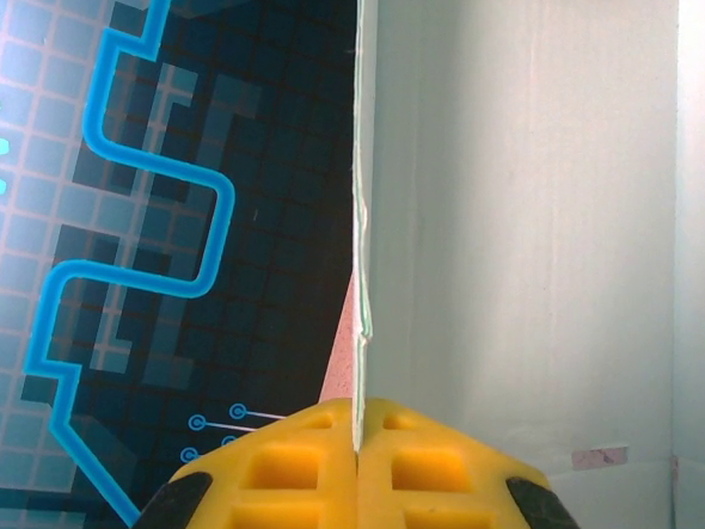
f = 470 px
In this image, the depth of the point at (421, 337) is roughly 11 cm.
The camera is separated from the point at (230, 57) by 46 cm.
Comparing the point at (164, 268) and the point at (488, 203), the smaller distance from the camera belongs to the point at (488, 203).
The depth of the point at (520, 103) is 12 cm.
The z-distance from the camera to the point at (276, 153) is 48 cm.
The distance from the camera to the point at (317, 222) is 50 cm.
